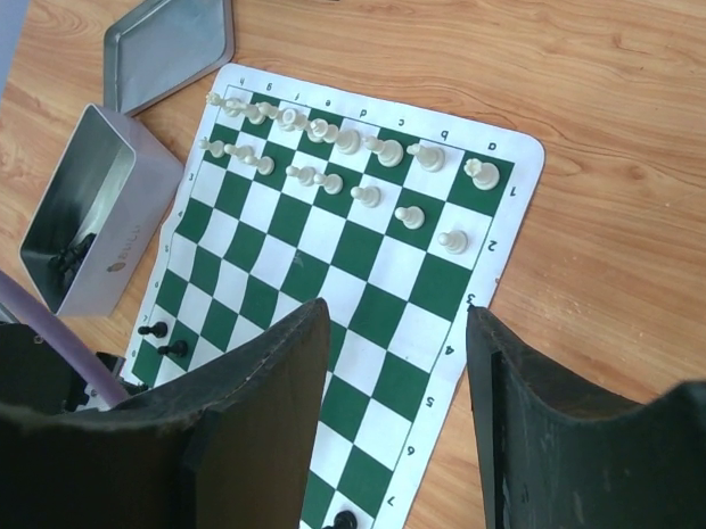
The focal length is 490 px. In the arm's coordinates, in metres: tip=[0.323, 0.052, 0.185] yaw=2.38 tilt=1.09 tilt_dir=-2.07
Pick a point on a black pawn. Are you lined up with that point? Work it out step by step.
Black pawn: at (159, 330)
Spot straight below the gripper: (531, 322)
Gap right in the image ≈ -0.351 m
Gap up in the image ≈ -0.006 m
Image right, in the arm's axes = (cos(yaw), sin(yaw)) = (cos(2.38), sin(2.38)) = (-0.724, 0.690)
Image up, in the arm's axes = (-sin(yaw), cos(yaw)) = (-0.690, -0.724)
Move = gap right * image right + gap up * image up = -0.351 * (-0.724, 0.690) + (-0.006) * (-0.690, -0.724) = (0.258, -0.238) m
Goal = tip + move = (0.323, 0.052) + (0.258, -0.238) = (0.581, -0.186) m
Length of the move = sqrt(0.258^2 + (-0.238)^2) = 0.351 m
Lined up (within 0.02 m)? 0.351 >= 0.02, so no
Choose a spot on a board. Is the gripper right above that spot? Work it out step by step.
Board: at (270, 245)
Spot straight below the gripper: (531, 322)
Gap right in the image ≈ -0.217 m
Gap up in the image ≈ 0.065 m
Image right, in the arm's axes = (cos(yaw), sin(yaw)) = (cos(2.38), sin(2.38)) = (-0.724, 0.690)
Image up, in the arm's axes = (-sin(yaw), cos(yaw)) = (-0.690, -0.724)
Move = gap right * image right + gap up * image up = -0.217 * (-0.724, 0.690) + 0.065 * (-0.690, -0.724) = (0.112, -0.197) m
Goal = tip + move = (0.323, 0.052) + (0.112, -0.197) = (0.435, -0.145) m
Length of the move = sqrt(0.112^2 + (-0.197)^2) = 0.227 m
Lined up (within 0.02 m)? 0.227 >= 0.02, so no
